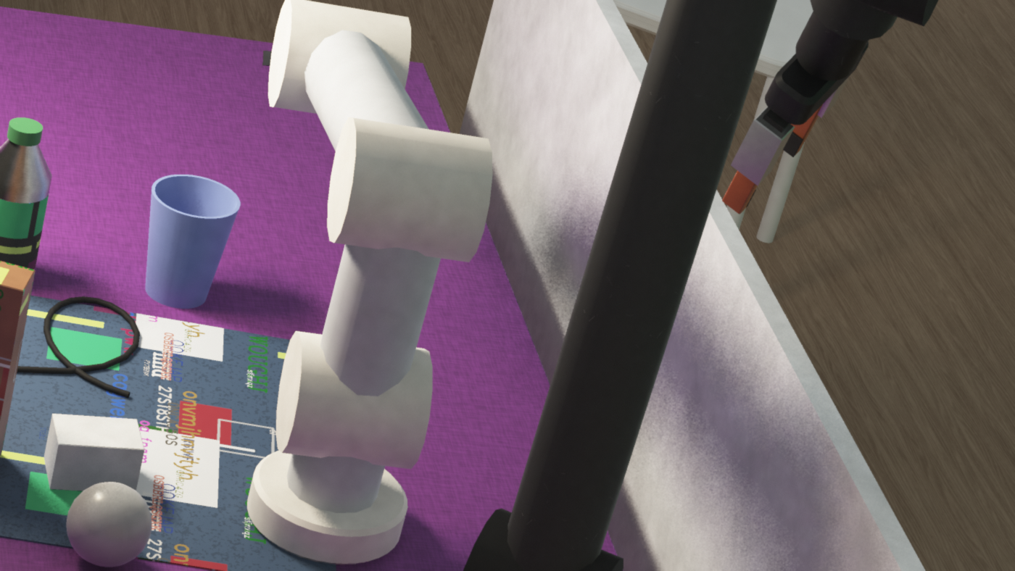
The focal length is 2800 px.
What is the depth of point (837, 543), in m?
2.130
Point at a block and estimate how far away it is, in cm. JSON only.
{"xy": [93, 451], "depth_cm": 227.3}
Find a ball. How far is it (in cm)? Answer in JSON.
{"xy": [109, 524], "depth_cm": 216.7}
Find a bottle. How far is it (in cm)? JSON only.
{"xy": [22, 193], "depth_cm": 249.5}
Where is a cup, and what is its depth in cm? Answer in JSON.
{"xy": [187, 238], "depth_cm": 254.4}
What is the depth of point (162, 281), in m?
2.577
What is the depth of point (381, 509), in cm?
230.9
